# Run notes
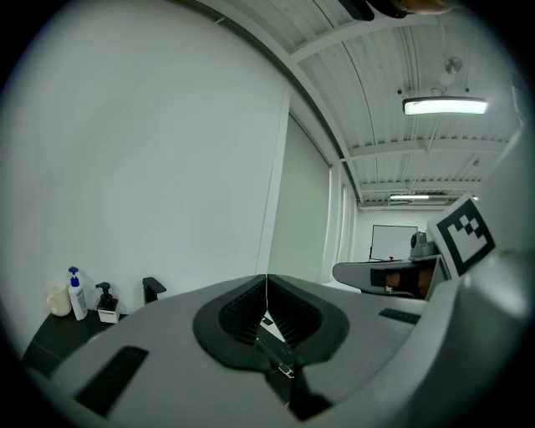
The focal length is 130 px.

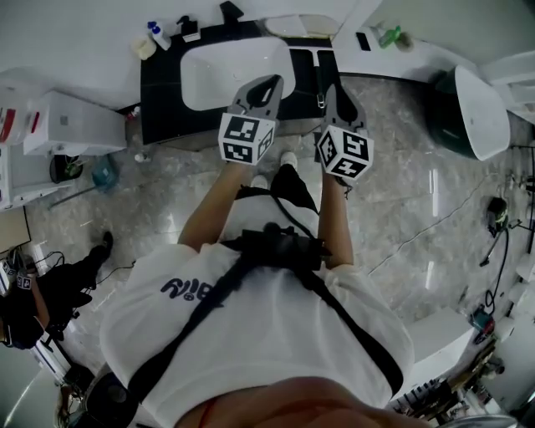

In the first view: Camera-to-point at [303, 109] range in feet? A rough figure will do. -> about 4 feet
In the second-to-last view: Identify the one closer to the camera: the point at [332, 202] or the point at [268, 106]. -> the point at [268, 106]
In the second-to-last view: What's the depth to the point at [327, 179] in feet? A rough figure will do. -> about 6 feet
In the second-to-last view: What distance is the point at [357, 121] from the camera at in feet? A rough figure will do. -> about 4 feet
